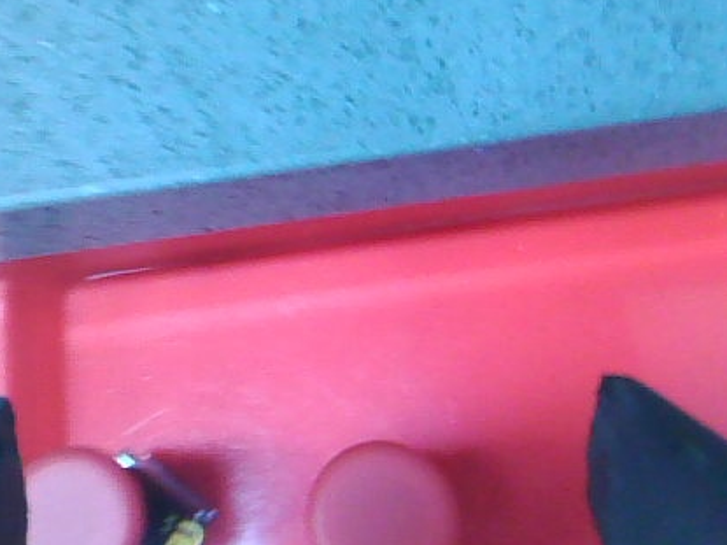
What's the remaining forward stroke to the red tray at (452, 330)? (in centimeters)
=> 17
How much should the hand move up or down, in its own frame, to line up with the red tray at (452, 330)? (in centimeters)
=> down by 7
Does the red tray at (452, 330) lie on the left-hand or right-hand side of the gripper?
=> right
